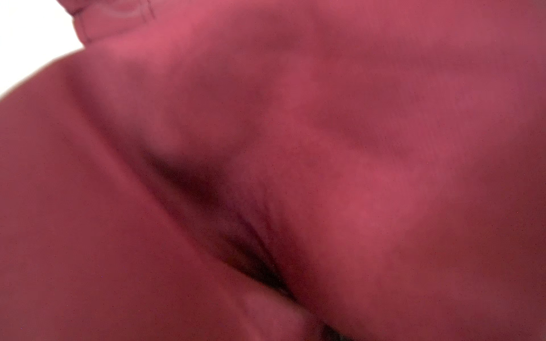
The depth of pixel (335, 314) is 0.067m.
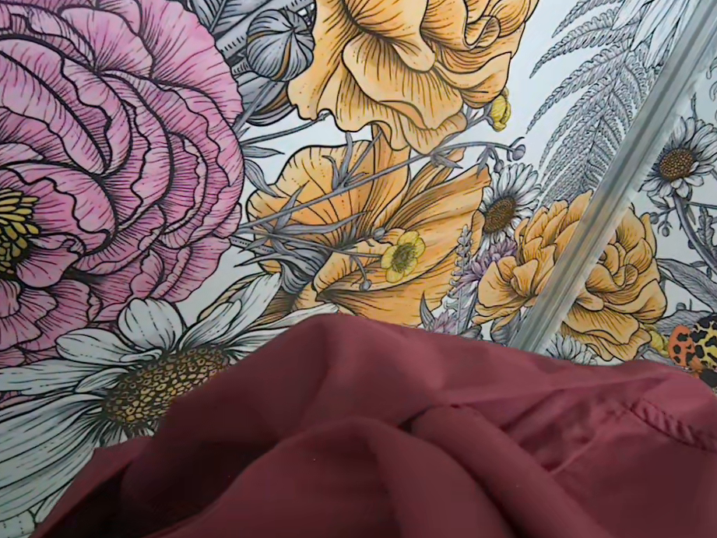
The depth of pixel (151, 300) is 0.472m.
